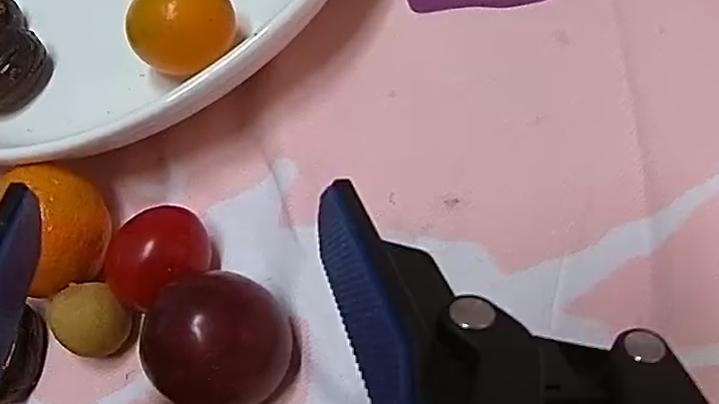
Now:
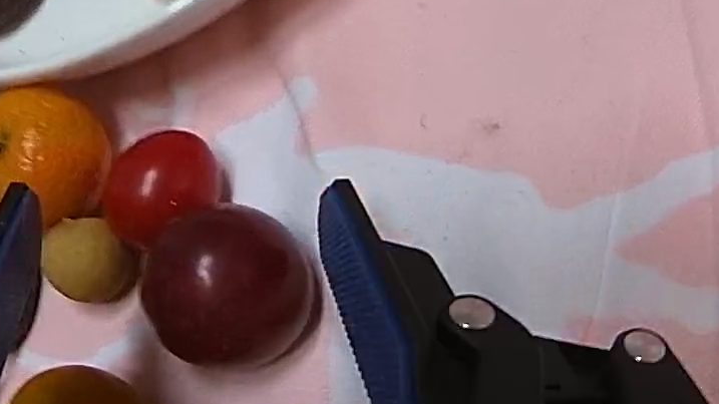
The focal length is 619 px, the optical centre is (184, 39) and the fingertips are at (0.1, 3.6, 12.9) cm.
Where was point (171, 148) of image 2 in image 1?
[167, 221]
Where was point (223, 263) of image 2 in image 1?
[213, 320]
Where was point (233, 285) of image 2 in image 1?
[222, 340]
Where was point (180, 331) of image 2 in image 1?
[174, 380]
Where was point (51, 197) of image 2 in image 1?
[58, 266]
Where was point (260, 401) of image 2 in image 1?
out of view
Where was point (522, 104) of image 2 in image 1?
[481, 180]
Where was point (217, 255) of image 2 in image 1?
[207, 313]
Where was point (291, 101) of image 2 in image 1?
[274, 180]
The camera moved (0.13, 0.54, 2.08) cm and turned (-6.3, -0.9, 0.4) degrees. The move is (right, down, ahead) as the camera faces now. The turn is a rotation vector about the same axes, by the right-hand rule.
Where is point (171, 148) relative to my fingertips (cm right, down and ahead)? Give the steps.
In image 1: (167, 221)
Lens distortion: small
Without the rotation = (167, 221) rotated by (6.3, 0.9, -0.4) degrees = (178, 149)
Shift in x = 178 - 171 = 7 px, too small to triangulate
Depth ≈ 15.2 cm
Right of the camera = (x - centre x) · depth / focal length = (171 - 184) · 15.2 / 619 = -0.3 cm
Down from the camera = (y - centre y) · depth / focal length = (148 - 39) · 15.2 / 619 = 2.7 cm
Offset = (right, down, depth) - fingertips = (-0.3, 2.7, 15.2) - (0.1, 3.6, 12.9) = (-0.4, -0.9, 2.3) cm
Would closing now pinch that exact spot? no
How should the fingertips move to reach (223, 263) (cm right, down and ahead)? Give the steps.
In image 1: (213, 320)
Lens distortion: too large to triangulate
Depth ≈ 11.7 cm
Right of the camera ≈ 0.8 cm
Down from the camera ≈ 4.4 cm
Offset = (right, down, depth) - fingertips = (0.8, 4.4, 11.7) - (0.1, 3.6, 12.9) = (0.7, 0.8, -1.2) cm
Would closing now pinch that exact spot? yes
